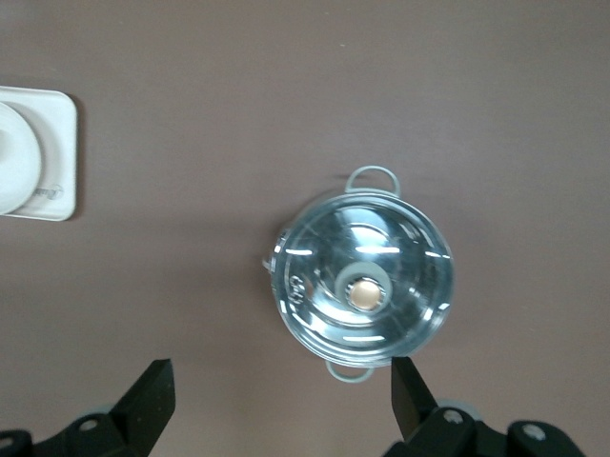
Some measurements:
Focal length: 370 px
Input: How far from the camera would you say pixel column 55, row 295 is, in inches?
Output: ~26.4 in.
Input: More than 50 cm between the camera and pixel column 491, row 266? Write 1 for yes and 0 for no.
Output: 1
